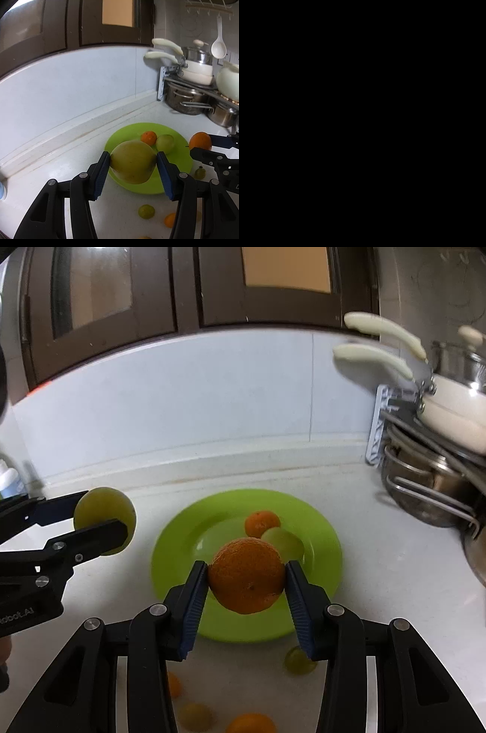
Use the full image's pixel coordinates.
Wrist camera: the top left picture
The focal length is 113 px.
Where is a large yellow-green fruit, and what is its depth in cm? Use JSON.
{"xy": [132, 162], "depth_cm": 9.7}
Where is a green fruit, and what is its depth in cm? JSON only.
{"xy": [165, 143], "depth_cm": 25.3}
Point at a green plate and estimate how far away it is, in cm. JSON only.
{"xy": [127, 130], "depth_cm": 32.9}
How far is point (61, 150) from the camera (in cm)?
27.9
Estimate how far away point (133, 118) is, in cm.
41.1
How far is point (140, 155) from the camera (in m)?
0.100
